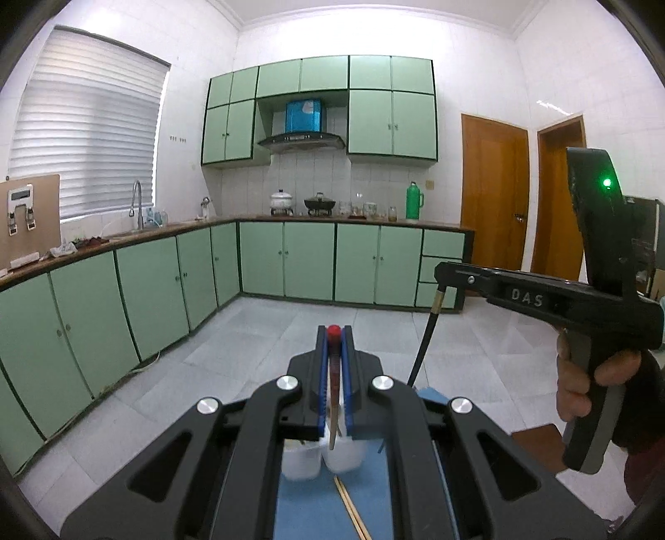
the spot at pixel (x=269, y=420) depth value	0.06m
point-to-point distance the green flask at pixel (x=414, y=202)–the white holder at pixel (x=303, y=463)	2.09m
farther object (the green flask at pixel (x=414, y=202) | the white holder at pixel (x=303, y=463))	The green flask
